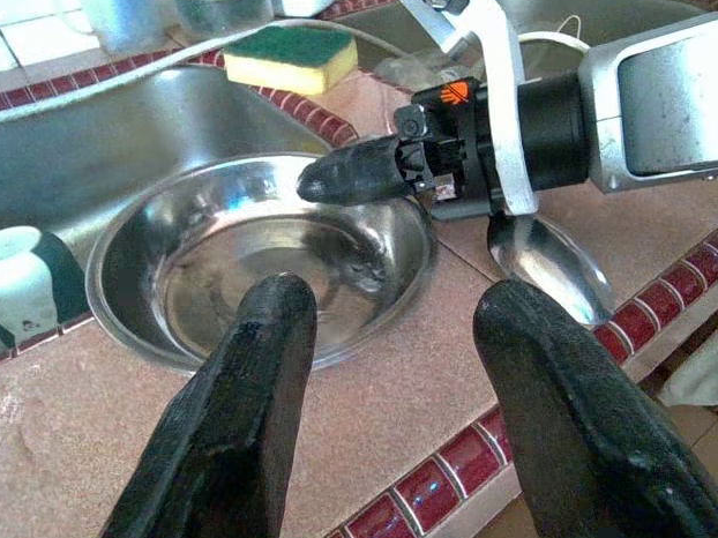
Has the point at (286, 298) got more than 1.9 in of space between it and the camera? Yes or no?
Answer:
yes
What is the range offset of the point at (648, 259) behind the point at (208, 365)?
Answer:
6.3 in
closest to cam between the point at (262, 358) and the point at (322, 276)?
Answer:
the point at (262, 358)
